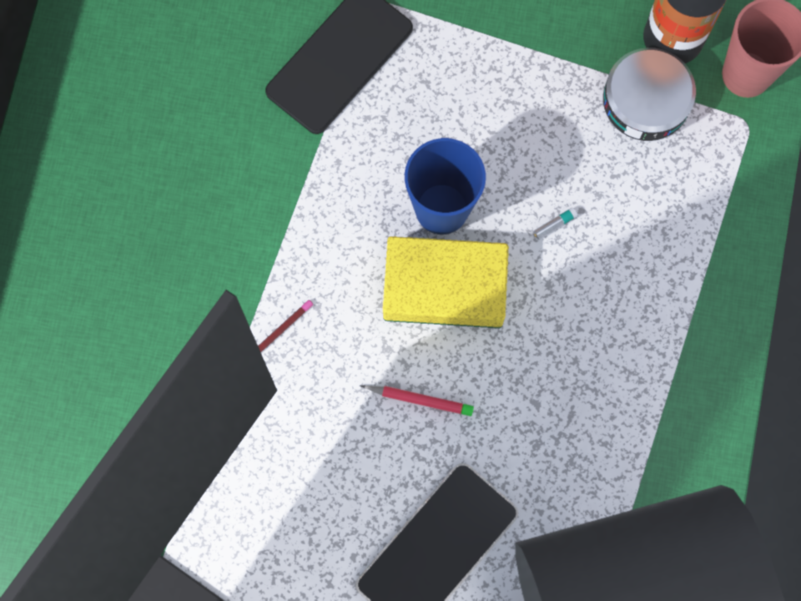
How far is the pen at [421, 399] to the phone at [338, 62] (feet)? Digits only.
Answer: 1.1
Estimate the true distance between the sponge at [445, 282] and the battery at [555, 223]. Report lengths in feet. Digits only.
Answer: 0.4
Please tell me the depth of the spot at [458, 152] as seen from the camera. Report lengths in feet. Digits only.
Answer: 4.6
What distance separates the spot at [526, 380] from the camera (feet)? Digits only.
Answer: 4.7
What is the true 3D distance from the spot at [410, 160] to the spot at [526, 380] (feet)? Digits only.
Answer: 0.8
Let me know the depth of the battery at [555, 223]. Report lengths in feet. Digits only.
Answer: 4.8
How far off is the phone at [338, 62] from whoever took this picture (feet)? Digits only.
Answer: 4.9
